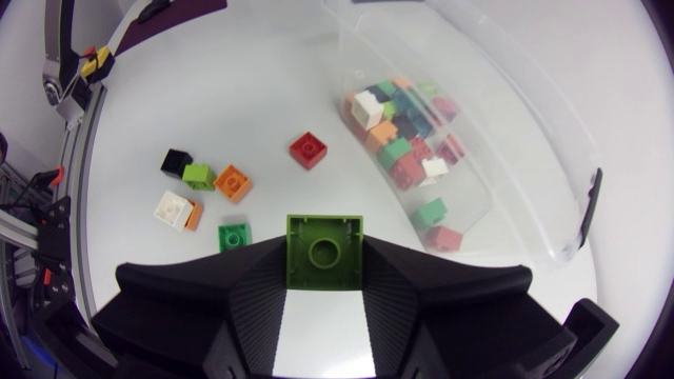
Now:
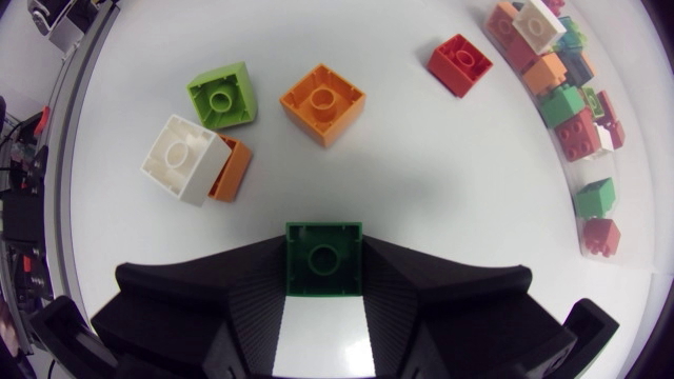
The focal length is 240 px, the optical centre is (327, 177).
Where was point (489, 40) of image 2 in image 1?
[344, 123]
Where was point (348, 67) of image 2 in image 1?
[248, 161]
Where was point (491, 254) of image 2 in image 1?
hidden
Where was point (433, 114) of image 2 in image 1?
[291, 182]
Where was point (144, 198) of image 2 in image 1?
[148, 231]
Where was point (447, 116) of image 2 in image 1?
[299, 182]
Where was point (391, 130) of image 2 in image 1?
[267, 193]
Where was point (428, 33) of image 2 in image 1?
[298, 129]
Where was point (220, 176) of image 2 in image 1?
[189, 218]
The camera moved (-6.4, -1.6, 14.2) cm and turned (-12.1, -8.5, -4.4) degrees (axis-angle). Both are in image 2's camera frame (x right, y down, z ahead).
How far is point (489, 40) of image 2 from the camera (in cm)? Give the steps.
Same point in image 1: (344, 123)
Lens distortion: too large to triangulate
Depth ~ 14.7 cm
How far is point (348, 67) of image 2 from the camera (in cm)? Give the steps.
Same point in image 1: (248, 161)
Lens distortion: too large to triangulate
Depth ~ 14.3 cm
